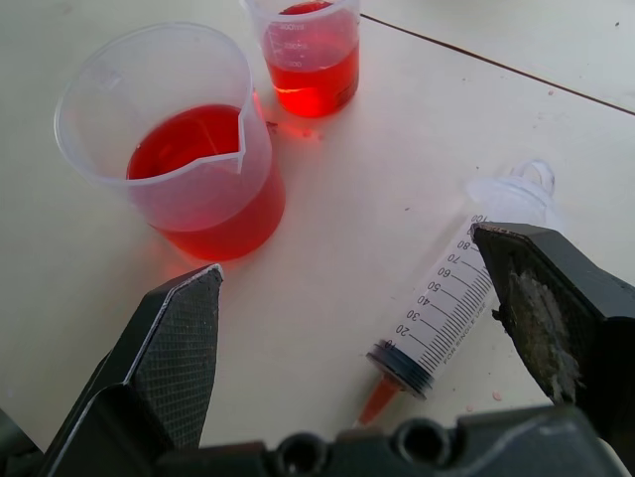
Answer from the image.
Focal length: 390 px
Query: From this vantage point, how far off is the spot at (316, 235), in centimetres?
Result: 24.6 centimetres
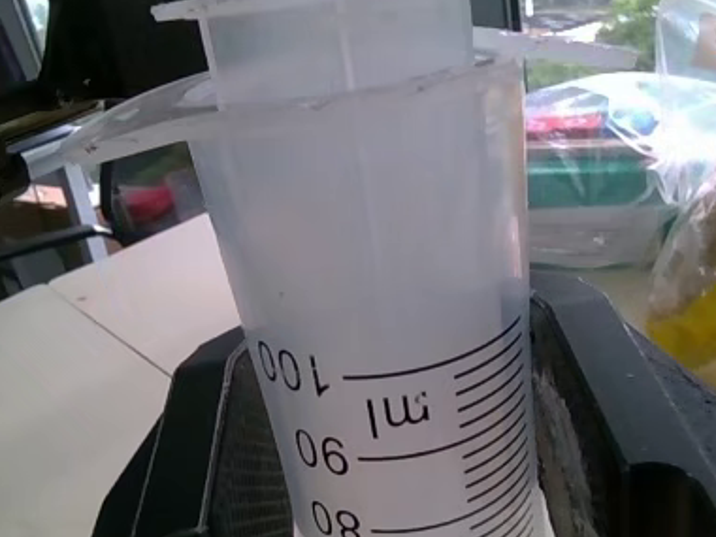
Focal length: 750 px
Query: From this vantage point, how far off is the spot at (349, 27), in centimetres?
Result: 6.7 centimetres
